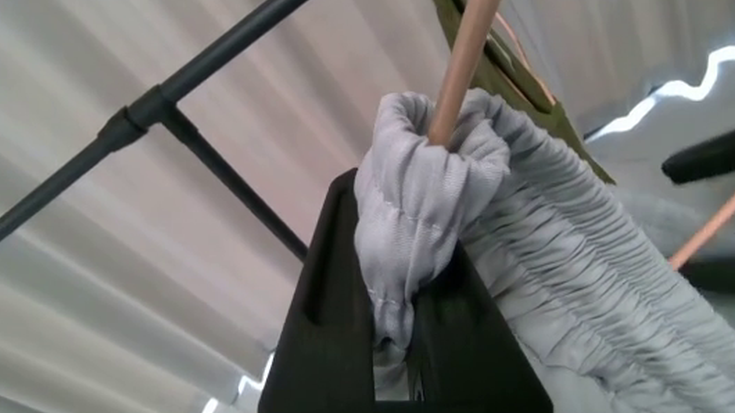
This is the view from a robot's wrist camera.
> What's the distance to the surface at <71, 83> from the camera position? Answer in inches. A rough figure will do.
40 in
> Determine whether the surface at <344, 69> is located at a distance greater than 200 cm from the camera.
no
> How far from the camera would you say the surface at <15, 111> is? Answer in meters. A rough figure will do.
1.00 m
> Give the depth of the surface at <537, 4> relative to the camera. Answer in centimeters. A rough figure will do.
128 cm
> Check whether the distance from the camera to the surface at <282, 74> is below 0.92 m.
no
